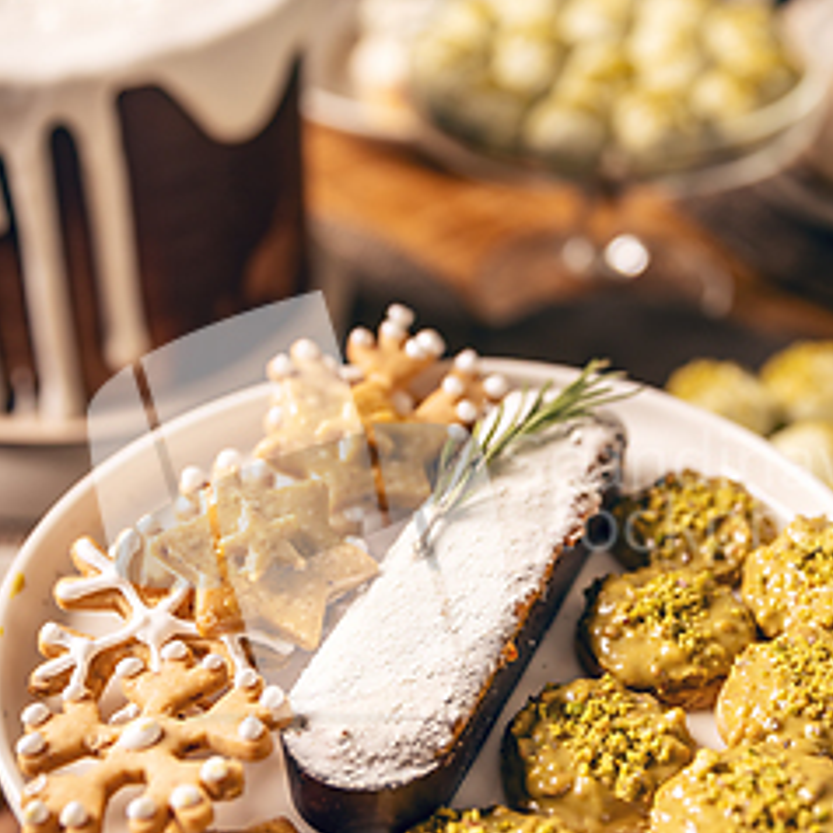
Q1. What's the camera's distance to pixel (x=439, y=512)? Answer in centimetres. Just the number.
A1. 61.1

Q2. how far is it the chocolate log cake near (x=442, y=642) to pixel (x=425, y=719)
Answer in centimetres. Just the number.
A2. 2.6

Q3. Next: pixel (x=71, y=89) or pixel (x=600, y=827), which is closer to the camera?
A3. pixel (x=600, y=827)

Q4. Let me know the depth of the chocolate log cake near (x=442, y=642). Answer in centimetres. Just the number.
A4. 56.6

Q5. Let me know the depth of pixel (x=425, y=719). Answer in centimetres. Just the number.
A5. 54.9

